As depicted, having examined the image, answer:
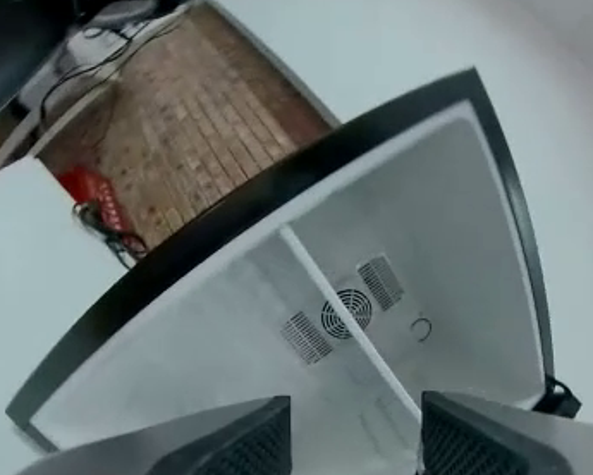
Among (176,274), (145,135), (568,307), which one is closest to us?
(176,274)

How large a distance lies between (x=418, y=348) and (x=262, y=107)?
114.9 centimetres

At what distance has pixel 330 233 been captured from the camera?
1.190ft

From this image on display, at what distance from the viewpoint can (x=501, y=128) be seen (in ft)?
0.505

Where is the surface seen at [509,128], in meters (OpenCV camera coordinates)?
(0.833, -0.487, 0.808)

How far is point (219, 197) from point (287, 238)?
91.3 cm

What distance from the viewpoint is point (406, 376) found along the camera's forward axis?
38.6cm

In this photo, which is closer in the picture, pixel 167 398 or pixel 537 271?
pixel 537 271

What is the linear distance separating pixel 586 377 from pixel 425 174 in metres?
1.079

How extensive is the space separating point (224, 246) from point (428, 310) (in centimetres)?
37.9

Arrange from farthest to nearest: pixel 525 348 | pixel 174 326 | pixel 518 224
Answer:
pixel 174 326, pixel 525 348, pixel 518 224

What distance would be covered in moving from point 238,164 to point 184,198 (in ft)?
0.814

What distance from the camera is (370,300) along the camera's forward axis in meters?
0.379

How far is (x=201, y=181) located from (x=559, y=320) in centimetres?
143.4

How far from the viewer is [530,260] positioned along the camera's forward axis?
171 millimetres

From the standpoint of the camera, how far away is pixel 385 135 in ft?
0.480

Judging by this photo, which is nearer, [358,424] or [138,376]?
[138,376]

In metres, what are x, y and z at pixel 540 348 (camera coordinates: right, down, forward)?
(0.268, 0.120, 0.190)

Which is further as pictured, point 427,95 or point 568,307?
point 568,307

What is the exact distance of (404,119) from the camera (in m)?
0.147

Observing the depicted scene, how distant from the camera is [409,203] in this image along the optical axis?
0.286 m

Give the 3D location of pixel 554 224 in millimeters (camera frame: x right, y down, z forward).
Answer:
(931, -83, 665)

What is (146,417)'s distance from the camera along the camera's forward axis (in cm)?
24.2
